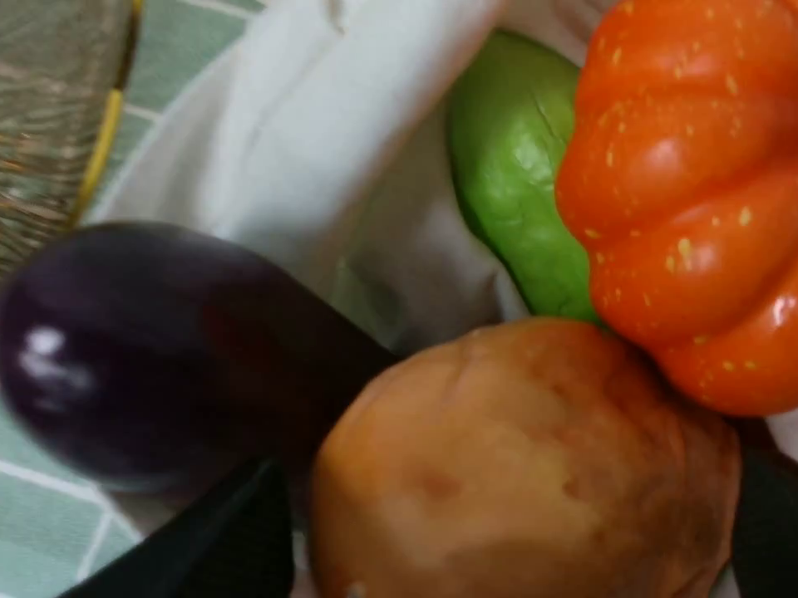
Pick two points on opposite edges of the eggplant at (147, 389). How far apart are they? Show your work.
Real size ≈ 4.4 cm
Opposite edges: (82, 475), (253, 253)
Apparent size = √((253 - 82)² + (475 - 253)²) = 280 px
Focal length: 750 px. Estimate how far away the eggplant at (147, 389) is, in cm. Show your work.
Depth = focal length · real size / apparent size = 750 · 4.4 / 280 = 11.8 cm
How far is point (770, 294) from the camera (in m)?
0.110
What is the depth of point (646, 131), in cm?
11.1
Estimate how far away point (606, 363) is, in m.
0.119
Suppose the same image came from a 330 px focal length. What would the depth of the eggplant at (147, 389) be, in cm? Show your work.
Depth = focal length · real size / apparent size = 330 · 4.4 / 280 = 5.2 cm
